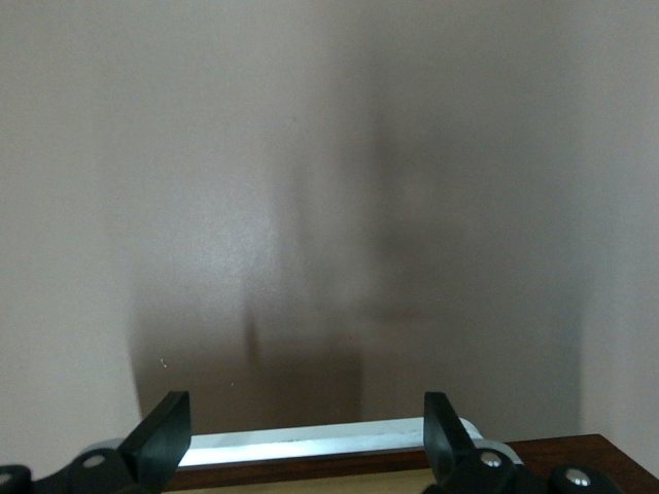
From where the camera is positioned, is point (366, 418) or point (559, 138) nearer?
point (559, 138)

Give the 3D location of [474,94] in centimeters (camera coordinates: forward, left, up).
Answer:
(29.0, -10.3, 11.5)

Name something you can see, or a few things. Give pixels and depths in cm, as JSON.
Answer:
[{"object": "handle", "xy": [330, 445], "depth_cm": 19.6}]

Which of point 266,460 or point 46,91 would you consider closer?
point 266,460

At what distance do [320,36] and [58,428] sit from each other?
365mm

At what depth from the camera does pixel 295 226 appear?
0.300 meters

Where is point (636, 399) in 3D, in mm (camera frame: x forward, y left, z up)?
(326, -251, -122)

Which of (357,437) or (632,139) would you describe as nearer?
(357,437)

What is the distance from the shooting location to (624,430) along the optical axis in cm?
33.0

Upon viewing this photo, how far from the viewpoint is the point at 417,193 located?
0.299 meters

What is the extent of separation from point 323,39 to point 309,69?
23 millimetres

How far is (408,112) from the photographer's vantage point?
29.1 cm

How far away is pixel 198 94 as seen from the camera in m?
0.285

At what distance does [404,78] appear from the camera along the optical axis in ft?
0.944

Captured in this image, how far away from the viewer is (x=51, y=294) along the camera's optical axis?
0.303m

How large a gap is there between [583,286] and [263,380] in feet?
0.865

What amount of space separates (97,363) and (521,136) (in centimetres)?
37.0

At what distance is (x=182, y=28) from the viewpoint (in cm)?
27.9
